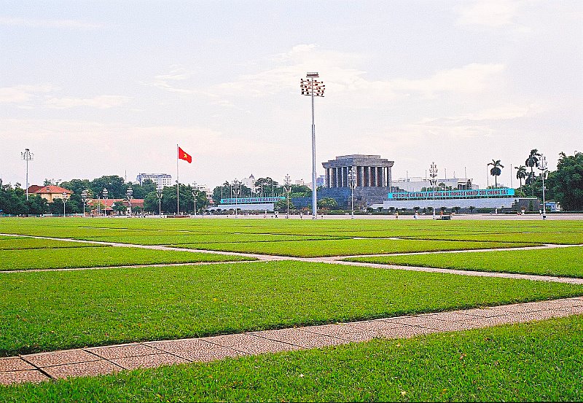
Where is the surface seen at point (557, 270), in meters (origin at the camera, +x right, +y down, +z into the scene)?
(7.11, 1.83, 19.11)

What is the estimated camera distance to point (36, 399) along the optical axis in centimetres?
700

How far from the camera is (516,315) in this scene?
1195cm

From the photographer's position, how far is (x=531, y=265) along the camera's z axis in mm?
20500

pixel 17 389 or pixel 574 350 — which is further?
pixel 574 350

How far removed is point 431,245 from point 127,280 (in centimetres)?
1763

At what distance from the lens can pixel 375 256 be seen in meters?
25.0

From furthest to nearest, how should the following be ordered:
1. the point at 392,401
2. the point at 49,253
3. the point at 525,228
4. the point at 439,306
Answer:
1. the point at 525,228
2. the point at 49,253
3. the point at 439,306
4. the point at 392,401

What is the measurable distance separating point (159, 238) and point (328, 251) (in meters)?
17.2

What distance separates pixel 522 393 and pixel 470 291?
7682 mm

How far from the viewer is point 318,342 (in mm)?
9766

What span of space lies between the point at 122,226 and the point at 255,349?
6497cm

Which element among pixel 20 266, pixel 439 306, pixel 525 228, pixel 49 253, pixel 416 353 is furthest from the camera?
pixel 525 228

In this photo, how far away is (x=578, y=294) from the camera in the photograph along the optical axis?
14.3 metres

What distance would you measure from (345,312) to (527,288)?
202 inches

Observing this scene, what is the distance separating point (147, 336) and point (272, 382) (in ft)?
10.4

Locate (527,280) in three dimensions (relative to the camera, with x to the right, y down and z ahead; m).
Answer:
(5.54, 1.84, 16.77)

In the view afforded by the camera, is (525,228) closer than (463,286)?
No

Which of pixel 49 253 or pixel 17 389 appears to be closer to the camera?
pixel 17 389

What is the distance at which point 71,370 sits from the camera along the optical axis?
328 inches

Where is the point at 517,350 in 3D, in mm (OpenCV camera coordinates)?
(2850, 1873, 9016)

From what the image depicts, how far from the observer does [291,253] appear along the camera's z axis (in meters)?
26.6

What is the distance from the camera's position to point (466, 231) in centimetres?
5044
